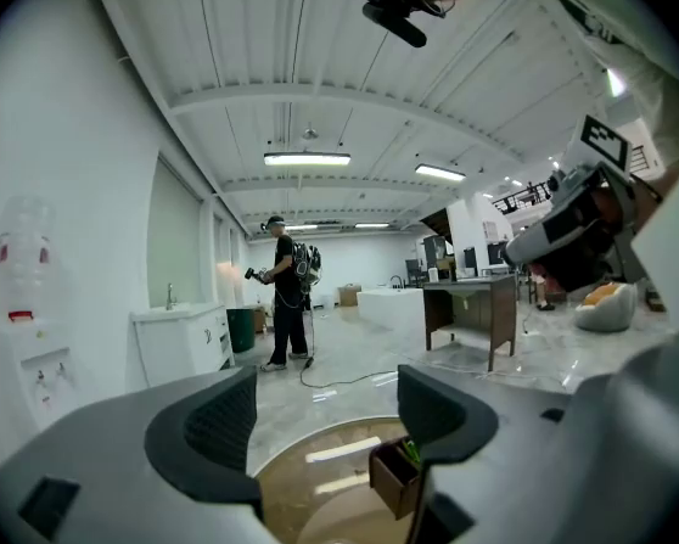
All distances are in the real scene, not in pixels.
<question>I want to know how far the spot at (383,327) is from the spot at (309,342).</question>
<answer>The spot at (309,342) lies at a distance from the spot at (383,327) of about 134cm.</answer>
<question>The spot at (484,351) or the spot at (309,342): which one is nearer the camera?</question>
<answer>The nearer to the camera, of the spot at (484,351) and the spot at (309,342), is the spot at (484,351).</answer>
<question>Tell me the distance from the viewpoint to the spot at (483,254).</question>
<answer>The spot at (483,254) has a depth from the camera of 414cm.</answer>
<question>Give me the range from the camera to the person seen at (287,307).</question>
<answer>The depth of the person seen at (287,307) is 194cm.</answer>
